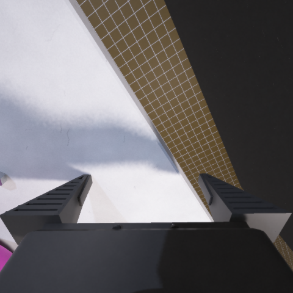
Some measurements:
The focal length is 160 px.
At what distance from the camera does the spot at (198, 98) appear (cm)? 92 cm
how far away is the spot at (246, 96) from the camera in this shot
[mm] 466 mm
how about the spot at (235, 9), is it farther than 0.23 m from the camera yep
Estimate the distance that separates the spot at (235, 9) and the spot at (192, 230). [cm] 43 cm
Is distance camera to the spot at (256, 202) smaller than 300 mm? yep
